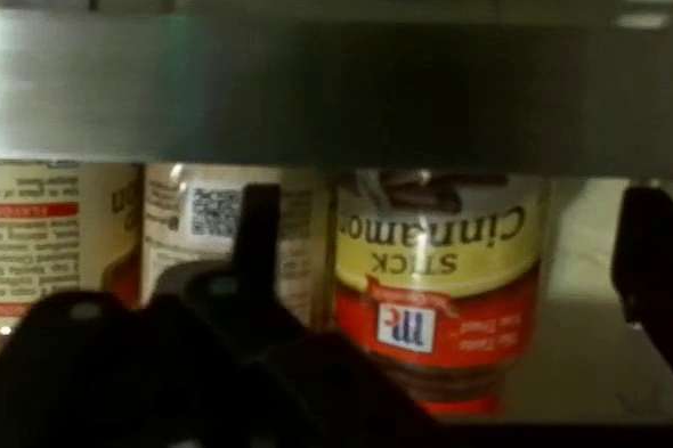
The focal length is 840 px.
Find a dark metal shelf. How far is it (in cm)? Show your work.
Location: (355, 87)
Edges: (389, 164), (393, 24)
Apparent size = √((393 − 389)² + (164 − 24)²) = 140 px
Real size ≈ 2.2 cm
Distance = focal length × real size ÷ apparent size = 840 × 2.2 ÷ 140 = 13.2 cm
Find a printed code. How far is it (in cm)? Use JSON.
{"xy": [297, 227], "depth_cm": 17.5}
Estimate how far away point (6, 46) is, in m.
0.134
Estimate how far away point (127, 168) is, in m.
0.187
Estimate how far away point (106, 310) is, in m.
0.114
